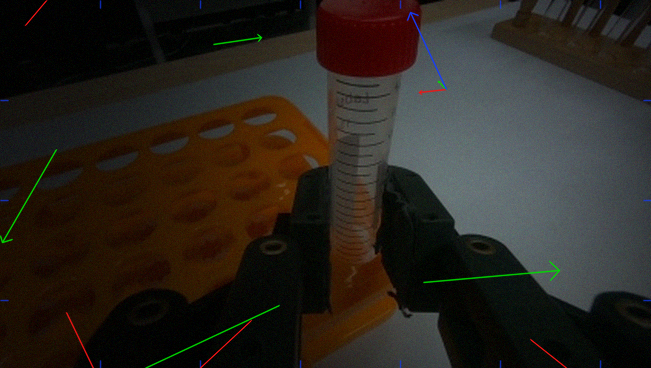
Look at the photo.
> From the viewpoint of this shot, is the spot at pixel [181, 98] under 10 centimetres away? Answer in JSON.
{"estimate": false}
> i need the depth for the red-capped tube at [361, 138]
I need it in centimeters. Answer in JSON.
{"estimate_cm": 8}
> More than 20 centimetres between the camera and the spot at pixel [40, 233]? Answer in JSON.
{"estimate": false}
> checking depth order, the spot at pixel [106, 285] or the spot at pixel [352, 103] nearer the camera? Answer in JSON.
{"estimate": "spot at pixel [352, 103]"}
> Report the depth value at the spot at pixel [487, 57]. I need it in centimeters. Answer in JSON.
{"estimate_cm": 33}
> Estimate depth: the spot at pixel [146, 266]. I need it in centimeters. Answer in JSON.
{"estimate_cm": 11}
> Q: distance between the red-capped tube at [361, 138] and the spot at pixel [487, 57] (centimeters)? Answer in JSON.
{"estimate_cm": 32}
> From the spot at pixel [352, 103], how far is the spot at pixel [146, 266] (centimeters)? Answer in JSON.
{"estimate_cm": 9}
